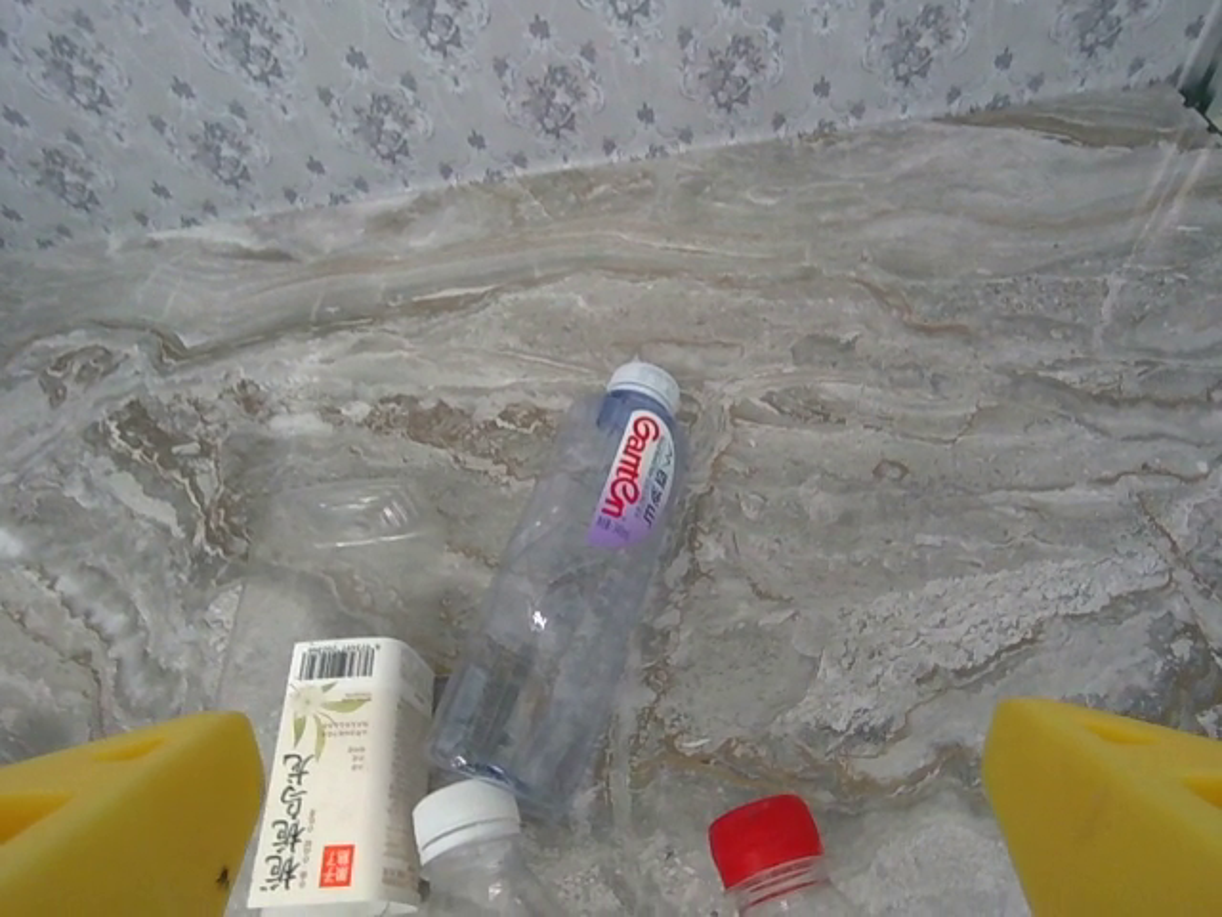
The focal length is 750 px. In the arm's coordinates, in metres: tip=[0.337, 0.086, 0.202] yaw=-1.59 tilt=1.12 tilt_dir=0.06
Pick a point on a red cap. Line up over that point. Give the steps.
Red cap: pixel (764, 841)
Going straight down, the gripper lands: below the picture
Error right in the picture ≈ 0.019 m
Error up in the picture ≈ 0.014 m
Picture right, in the arm's axes = (cos(yaw), sin(yaw)) = (cos(-1.59), sin(-1.59)) = (-0.019, -1.000)
Picture up, in the arm's axes = (-sin(yaw), cos(yaw)) = (1.000, -0.019)
Move = error right × picture right + error up × picture up = 0.019 × (-0.019, -1.000) + 0.014 × (1.000, -0.019) = (0.014, -0.019) m
New position = tip + move = (0.337, 0.086) + (0.014, -0.019) = (0.351, 0.067) m
Distance to move = √(0.014² + (-0.019)²) = 0.024 m
Lined up already (within 0.02 m)? 0.024 ≥ 0.02, so no
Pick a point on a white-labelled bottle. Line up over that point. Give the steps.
White-labelled bottle: pixel (344, 765)
Going straight down, the gripper lands: below the picture
Error right in the picture ≈ -0.108 m
Error up in the picture ≈ 0.040 m
Picture right, in the arm's axes = (cos(yaw), sin(yaw)) = (cos(-1.59), sin(-1.59)) = (-0.019, -1.000)
Picture up, in the arm's axes = (-sin(yaw), cos(yaw)) = (1.000, -0.019)
Move = error right × picture right + error up × picture up = -0.108 × (-0.019, -1.000) + 0.040 × (1.000, -0.019) = (0.042, 0.107) m
New position = tip + move = (0.337, 0.086) + (0.042, 0.107) = (0.379, 0.193) m
Distance to move = √(0.042² + 0.107²) = 0.115 m
Lined up already (within 0.02 m)? 0.115 ≥ 0.02, so no
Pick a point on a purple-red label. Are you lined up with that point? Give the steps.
Purple-red label: pixel (634, 476)
Going straight down, the gripper lands: below the picture
Error right in the picture ≈ -0.013 m
Error up in the picture ≈ 0.139 m
Picture right, in the arm's axes = (cos(yaw), sin(yaw)) = (cos(-1.59), sin(-1.59)) = (-0.019, -1.000)
Picture up, in the arm's axes = (-sin(yaw), cos(yaw)) = (1.000, -0.019)
Move = error right × picture right + error up × picture up = -0.013 × (-0.019, -1.000) + 0.139 × (1.000, -0.019) = (0.139, 0.010) m
New position = tip + move = (0.337, 0.086) + (0.139, 0.010) = (0.476, 0.096) m
Distance to move = √(0.139² + 0.010²) = 0.139 m
Lined up (within 0.02 m)? 0.139 ≥ 0.02, so no
